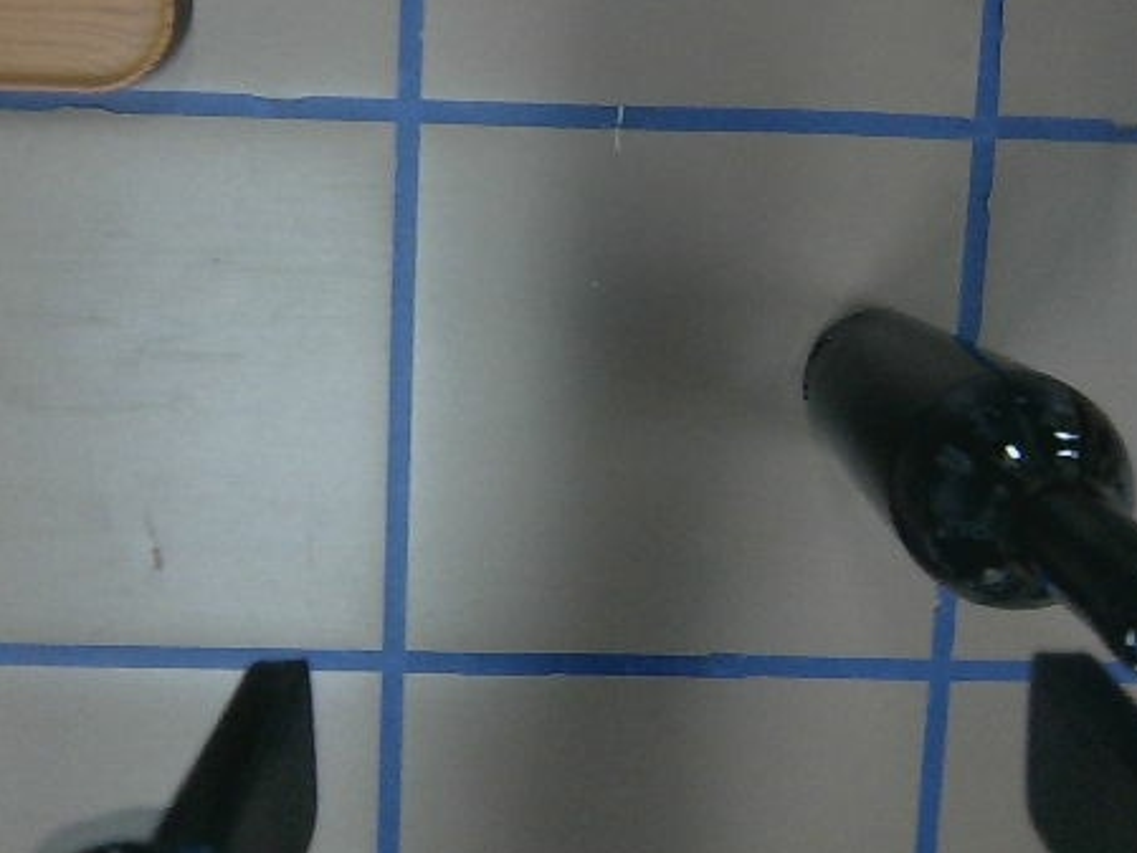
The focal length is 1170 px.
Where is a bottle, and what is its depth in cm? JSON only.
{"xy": [1001, 474], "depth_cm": 32.9}
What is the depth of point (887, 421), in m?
0.38
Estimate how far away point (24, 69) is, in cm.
47.7
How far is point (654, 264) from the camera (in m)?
0.49
